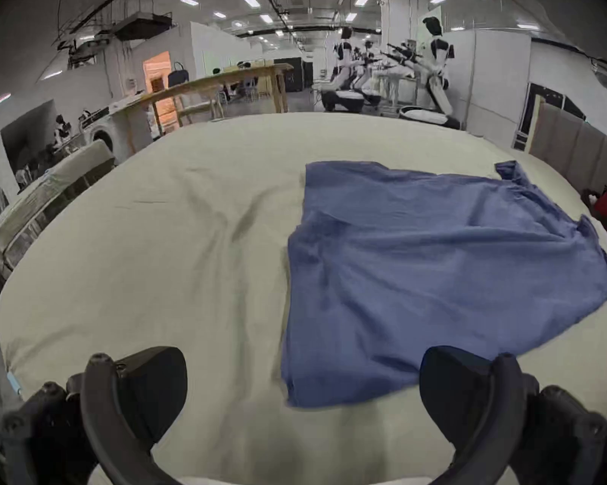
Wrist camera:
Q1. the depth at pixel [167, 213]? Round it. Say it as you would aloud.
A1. twenty-nine centimetres

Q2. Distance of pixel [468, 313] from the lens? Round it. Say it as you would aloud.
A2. fourteen centimetres

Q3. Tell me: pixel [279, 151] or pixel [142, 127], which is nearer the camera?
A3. pixel [279, 151]

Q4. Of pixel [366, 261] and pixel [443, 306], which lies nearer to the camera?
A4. pixel [443, 306]

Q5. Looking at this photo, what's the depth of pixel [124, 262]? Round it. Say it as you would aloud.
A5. twenty-one centimetres

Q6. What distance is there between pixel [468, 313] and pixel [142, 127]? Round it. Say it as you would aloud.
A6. two hundred ninety centimetres

